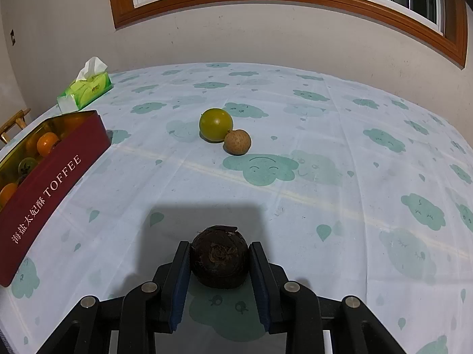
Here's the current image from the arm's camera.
If a second camera were placed far out along the first camera's view direction, facing back at it, which object would it see as closer, the small tan fruit at (237, 140) or the dark brown fruit at (220, 260)?
the small tan fruit
Flicking between left and right images of a stereo camera here, which would appear to jump less: the green fruit at (214, 123) or the dark brown fruit at (220, 260)?
the green fruit
Using the usual image convention with the origin at the top-left corner, which has a smaller row index: the dark brown fruit at (220, 260) or the small tan fruit at (237, 140)?
the small tan fruit
